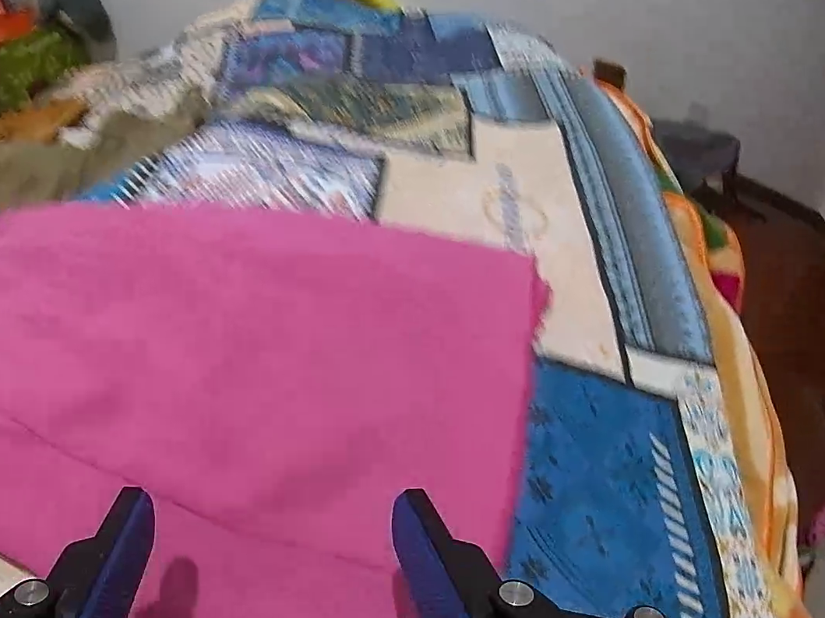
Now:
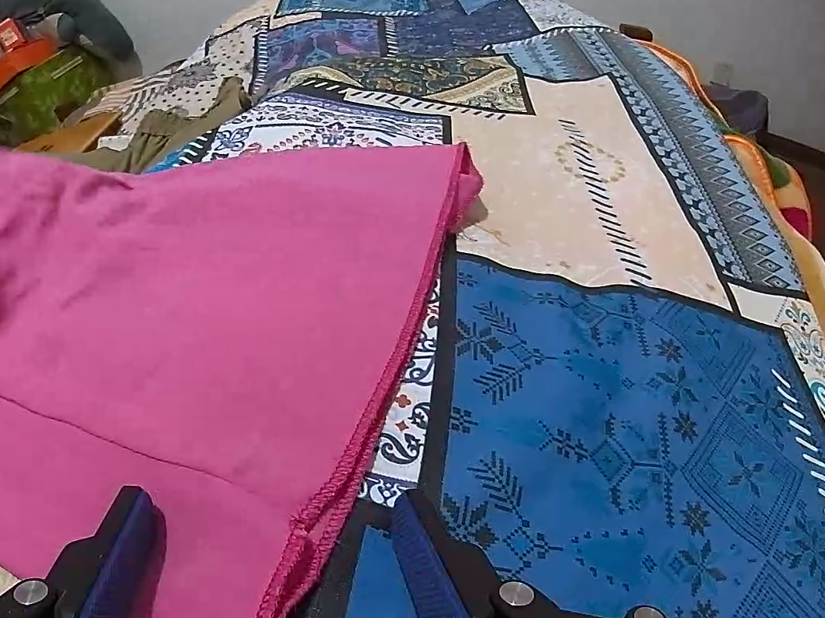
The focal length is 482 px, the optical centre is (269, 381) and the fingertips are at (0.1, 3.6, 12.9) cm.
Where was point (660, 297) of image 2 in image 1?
[544, 361]
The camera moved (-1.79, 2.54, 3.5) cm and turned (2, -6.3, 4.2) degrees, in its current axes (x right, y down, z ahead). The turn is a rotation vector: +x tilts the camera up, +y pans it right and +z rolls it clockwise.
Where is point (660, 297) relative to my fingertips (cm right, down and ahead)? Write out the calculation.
Same point in image 1: (544, 361)
Lens distortion: too large to triangulate
Estimated depth ~ 17.1 cm
Right of the camera ~ 18.7 cm
Down from the camera ~ -4.0 cm
From the fingertips = (right, down, depth) - fingertips = (18.7, -4.0, 17.1) - (0.1, 3.6, 12.9) = (18.6, -7.6, 4.2) cm
Is that point where the fingertips would close? no
